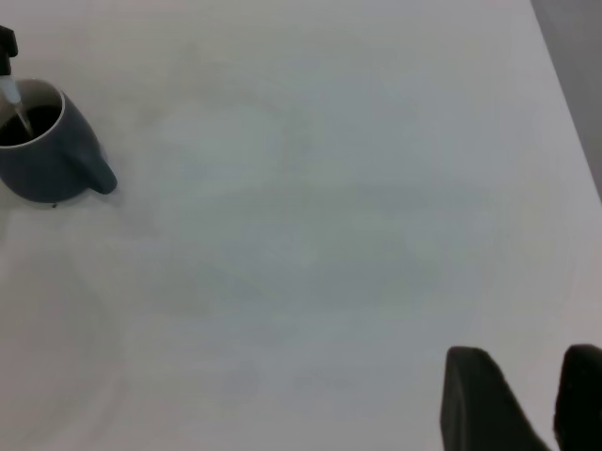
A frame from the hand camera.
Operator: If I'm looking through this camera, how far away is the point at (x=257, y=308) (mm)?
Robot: ~497 mm
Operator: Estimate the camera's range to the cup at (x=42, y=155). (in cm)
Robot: ~49.4 cm
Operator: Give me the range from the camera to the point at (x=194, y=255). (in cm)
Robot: ~52.2 cm
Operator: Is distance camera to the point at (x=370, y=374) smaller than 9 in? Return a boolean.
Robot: false
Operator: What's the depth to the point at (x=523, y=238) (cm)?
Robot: ~53.0 cm
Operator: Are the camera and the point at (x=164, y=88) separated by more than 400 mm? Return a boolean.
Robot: true
